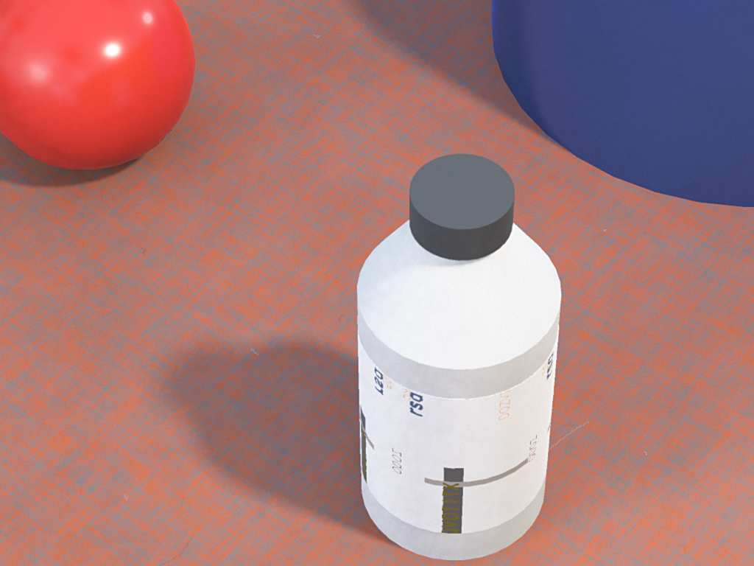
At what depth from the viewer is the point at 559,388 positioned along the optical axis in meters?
0.74

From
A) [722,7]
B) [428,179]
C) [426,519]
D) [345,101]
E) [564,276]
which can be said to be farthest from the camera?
[345,101]

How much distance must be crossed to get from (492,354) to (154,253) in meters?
0.20

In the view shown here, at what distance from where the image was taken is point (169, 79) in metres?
0.78

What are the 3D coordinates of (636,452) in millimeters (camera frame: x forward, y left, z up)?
(723, -87, -57)

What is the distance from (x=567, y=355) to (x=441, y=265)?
0.15 metres

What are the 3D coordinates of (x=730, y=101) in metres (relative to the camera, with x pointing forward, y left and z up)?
(0.759, -0.125, 0.064)

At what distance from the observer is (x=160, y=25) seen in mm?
775

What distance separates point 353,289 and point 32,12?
0.496 ft

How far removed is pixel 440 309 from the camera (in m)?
0.62

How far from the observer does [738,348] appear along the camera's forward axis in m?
0.75

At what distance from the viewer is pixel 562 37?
2.562ft

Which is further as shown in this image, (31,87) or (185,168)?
(185,168)

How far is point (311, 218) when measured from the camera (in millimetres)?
796

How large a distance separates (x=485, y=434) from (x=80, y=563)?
0.14 meters

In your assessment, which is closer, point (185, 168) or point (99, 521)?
point (99, 521)

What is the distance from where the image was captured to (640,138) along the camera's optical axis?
788 millimetres
